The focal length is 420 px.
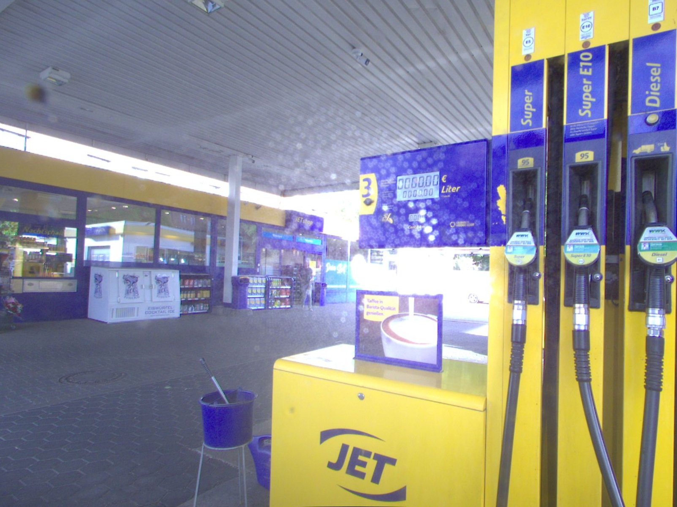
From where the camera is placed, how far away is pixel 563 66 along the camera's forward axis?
109 centimetres

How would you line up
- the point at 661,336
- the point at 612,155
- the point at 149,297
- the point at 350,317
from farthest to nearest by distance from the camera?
the point at 350,317 → the point at 149,297 → the point at 661,336 → the point at 612,155

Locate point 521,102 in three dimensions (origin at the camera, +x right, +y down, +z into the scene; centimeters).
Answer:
(51, -41, 116)

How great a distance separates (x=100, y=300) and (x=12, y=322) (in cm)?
188

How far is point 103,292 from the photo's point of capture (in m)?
9.64

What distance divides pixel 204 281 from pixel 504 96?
11.7 meters

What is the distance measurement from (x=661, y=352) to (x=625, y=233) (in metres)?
7.54

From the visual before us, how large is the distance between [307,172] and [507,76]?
44.1ft

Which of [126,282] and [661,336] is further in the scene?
[126,282]

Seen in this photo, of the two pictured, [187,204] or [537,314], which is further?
[187,204]

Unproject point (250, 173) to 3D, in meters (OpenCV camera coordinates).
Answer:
(-3.10, -2.72, 14.86)

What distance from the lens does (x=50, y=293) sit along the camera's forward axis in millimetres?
9406

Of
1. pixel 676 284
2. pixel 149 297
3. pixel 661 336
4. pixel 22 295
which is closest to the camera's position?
pixel 676 284

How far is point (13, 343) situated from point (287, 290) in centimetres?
879

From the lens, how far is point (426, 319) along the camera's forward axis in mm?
14157

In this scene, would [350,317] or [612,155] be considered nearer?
[612,155]

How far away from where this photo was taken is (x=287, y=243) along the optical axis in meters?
15.8

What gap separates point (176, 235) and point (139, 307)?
26.5 ft

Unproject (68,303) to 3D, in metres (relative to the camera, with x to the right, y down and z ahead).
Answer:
(-6.17, 1.11, 9.71)

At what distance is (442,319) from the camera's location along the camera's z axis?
14608 mm

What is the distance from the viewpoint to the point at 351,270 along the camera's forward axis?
1936cm

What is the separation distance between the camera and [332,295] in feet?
59.5

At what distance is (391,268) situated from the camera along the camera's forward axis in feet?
82.7
